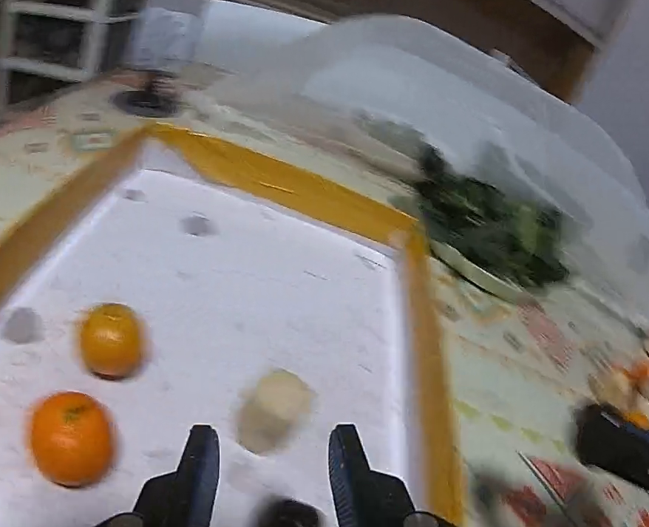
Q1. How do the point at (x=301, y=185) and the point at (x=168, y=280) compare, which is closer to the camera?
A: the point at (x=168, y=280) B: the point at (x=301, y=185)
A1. A

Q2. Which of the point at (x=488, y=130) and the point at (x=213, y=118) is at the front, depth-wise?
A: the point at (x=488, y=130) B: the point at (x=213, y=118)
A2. B

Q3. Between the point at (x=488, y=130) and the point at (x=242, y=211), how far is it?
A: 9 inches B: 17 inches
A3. B

